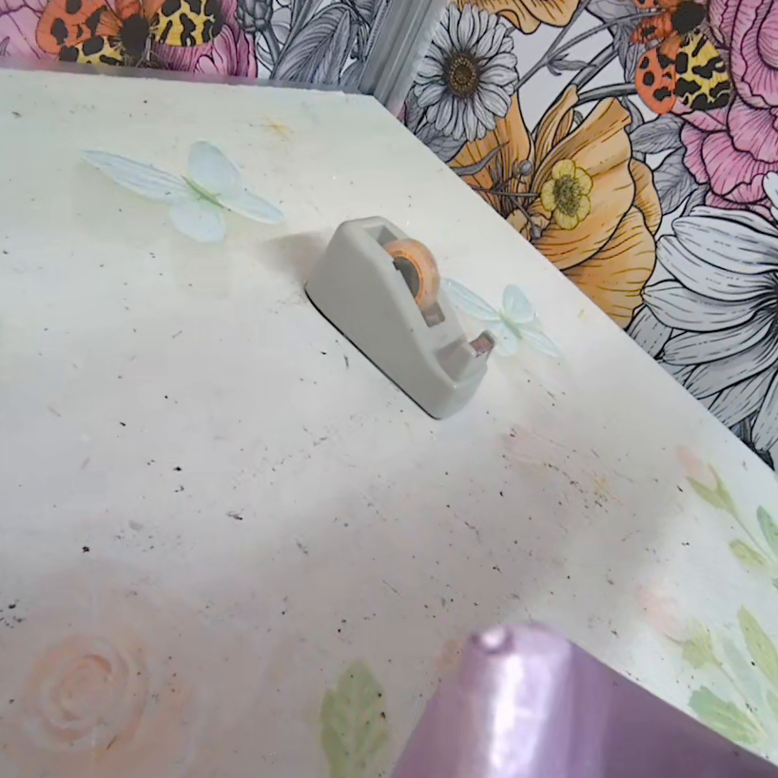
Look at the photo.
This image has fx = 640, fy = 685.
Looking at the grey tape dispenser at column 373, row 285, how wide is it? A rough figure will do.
The physical width of the grey tape dispenser at column 373, row 285 comes out to 6 cm.
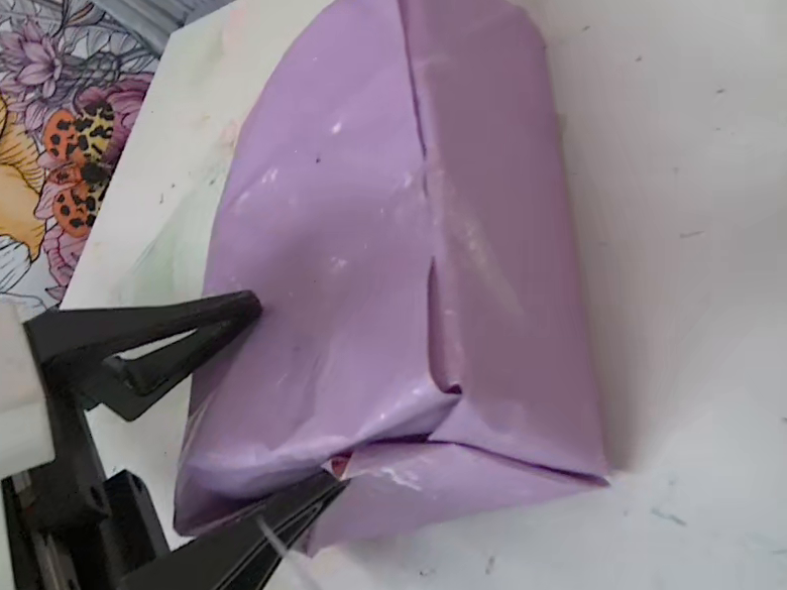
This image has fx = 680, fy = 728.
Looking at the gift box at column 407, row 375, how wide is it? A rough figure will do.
The physical width of the gift box at column 407, row 375 comes out to 15 cm.
